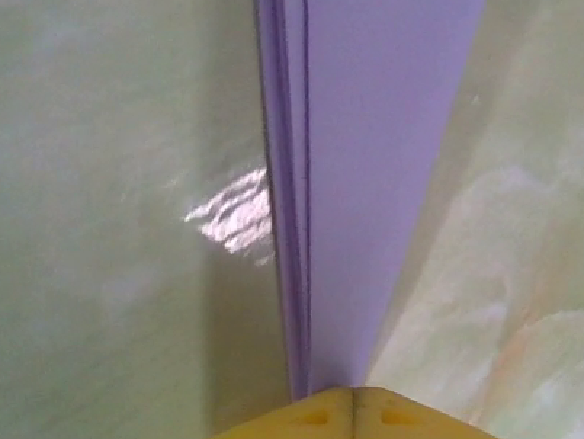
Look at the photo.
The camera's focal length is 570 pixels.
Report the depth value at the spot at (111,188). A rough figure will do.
3 inches

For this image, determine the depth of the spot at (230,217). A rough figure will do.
3 inches

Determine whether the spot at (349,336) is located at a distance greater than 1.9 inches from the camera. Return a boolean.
True

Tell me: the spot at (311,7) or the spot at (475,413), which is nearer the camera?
The spot at (311,7)

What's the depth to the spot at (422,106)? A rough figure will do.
3 inches

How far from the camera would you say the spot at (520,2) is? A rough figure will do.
4 inches

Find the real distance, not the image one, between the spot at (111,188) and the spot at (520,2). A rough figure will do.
3 inches

